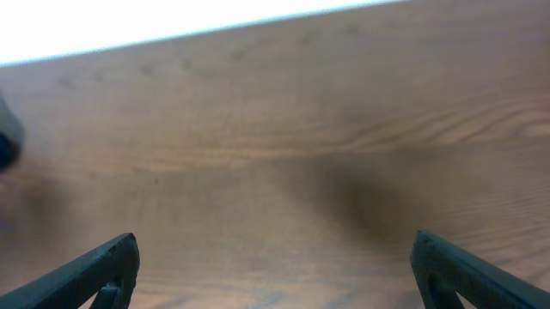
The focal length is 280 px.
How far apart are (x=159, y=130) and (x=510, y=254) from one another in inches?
20.12

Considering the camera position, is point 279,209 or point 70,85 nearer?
point 279,209

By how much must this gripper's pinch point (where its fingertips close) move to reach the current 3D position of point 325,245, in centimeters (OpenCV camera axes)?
(6.5, 7.7, 24.5)

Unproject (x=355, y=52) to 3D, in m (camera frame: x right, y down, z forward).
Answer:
(0.147, -0.179, 0.494)

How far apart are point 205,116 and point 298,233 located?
0.253 metres

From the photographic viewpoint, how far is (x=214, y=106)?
0.485 meters

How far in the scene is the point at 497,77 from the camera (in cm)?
42.0

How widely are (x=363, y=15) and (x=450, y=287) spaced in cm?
57.2

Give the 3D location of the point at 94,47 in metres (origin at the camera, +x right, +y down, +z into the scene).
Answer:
(-0.408, -0.243, 0.635)

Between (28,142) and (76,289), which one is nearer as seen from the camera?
(76,289)

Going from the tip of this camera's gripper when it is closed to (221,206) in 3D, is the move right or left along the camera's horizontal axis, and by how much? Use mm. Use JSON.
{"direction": "left", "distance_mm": 71}

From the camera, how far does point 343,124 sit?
16.68 inches

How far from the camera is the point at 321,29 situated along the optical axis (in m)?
0.539

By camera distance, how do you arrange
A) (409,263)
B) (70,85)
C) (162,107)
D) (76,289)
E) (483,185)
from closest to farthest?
(76,289), (409,263), (483,185), (162,107), (70,85)

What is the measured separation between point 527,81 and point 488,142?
0.133m

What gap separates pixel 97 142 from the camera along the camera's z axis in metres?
0.489

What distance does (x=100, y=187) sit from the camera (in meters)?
0.440

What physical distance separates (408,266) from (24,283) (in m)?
0.501

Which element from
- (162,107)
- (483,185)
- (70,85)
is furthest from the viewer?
(70,85)

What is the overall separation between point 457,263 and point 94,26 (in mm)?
737

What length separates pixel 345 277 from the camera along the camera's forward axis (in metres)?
0.319

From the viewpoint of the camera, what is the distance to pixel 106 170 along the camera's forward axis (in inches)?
17.90

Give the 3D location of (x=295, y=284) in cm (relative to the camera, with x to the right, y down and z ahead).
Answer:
(2.6, 15.3, 32.3)

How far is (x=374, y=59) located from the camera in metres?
0.479

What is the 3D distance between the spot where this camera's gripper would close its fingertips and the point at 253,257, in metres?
0.270

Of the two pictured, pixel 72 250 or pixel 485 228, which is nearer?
pixel 485 228

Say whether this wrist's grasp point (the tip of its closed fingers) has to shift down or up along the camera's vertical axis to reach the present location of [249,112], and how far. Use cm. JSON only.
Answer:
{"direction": "up", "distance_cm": 10.4}
